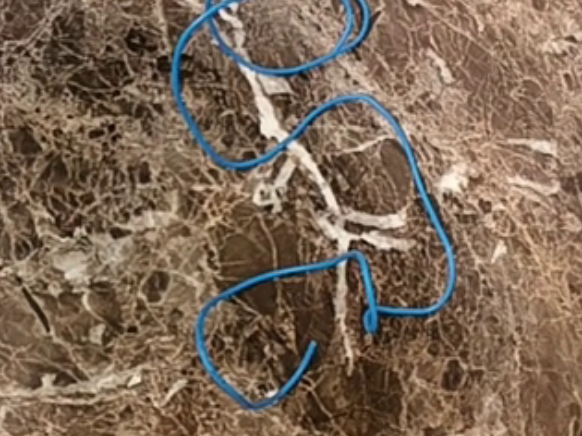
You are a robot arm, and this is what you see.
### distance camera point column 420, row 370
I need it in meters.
About 0.21 meters

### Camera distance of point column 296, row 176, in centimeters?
About 22 centimeters

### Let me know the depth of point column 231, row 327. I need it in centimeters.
About 20 centimeters

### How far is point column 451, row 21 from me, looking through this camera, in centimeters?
About 25 centimeters

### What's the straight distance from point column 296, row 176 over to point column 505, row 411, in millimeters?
About 112 millimeters

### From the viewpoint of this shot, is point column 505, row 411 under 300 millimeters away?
Yes

